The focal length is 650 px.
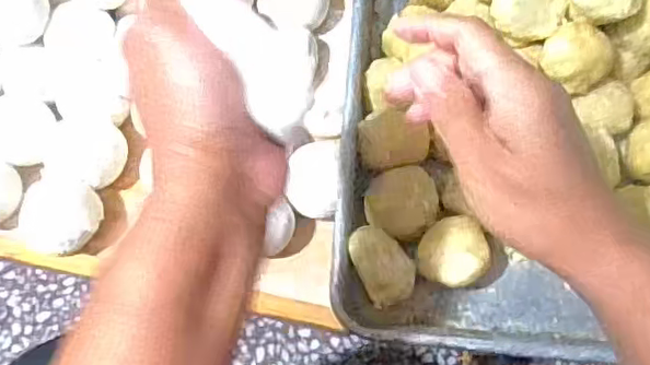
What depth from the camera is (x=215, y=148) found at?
0.255 meters

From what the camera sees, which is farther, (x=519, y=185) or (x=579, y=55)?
(x=579, y=55)

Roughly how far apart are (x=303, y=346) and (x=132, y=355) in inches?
18.68

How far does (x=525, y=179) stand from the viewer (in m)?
0.276

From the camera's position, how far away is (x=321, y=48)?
0.539 m

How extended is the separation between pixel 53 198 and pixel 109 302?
261 mm

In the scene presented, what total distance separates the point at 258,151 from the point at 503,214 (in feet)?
0.361

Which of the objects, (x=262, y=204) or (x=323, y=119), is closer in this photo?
(x=262, y=204)

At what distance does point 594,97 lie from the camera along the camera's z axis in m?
0.481

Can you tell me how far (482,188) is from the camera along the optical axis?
28.3cm

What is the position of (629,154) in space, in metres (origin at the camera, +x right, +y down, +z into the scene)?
(0.227, -0.021, 0.482)

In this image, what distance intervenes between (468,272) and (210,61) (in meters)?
0.260

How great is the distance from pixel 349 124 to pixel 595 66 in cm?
18.1

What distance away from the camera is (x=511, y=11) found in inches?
18.62

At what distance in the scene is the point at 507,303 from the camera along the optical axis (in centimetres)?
45.8

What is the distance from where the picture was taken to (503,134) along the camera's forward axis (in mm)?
279

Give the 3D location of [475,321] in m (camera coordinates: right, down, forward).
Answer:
(0.106, 0.099, 0.456)

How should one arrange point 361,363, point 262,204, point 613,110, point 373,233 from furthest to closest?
point 361,363, point 613,110, point 373,233, point 262,204

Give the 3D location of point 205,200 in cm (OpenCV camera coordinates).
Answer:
(-4.7, 0.7, 25.4)

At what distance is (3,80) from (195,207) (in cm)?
32.4

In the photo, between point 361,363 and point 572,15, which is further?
point 361,363

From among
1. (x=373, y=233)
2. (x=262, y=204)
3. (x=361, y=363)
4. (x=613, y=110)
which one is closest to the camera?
(x=262, y=204)

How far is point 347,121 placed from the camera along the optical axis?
461 mm
